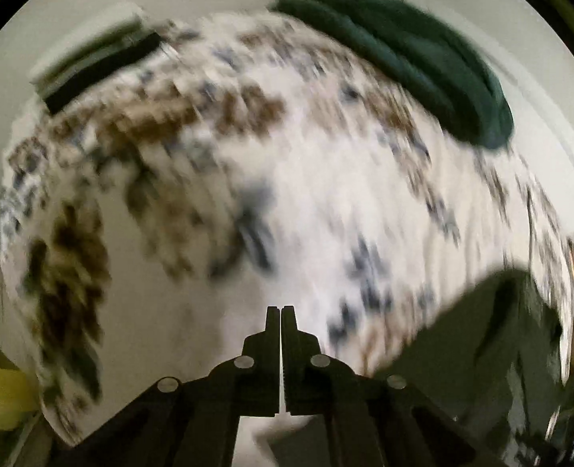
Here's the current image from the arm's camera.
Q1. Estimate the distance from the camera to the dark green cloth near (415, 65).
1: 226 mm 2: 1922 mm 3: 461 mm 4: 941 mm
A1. 3

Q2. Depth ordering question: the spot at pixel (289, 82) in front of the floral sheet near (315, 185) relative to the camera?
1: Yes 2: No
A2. 2

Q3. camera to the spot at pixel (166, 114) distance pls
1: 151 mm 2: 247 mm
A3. 2

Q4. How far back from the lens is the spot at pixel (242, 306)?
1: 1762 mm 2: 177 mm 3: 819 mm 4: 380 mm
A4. 2

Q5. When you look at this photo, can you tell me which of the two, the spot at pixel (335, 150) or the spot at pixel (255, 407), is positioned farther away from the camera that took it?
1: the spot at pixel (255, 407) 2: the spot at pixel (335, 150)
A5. 2

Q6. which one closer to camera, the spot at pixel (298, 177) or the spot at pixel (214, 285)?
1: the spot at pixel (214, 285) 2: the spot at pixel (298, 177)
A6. 1

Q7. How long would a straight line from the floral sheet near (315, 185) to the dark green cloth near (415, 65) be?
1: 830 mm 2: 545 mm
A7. 2

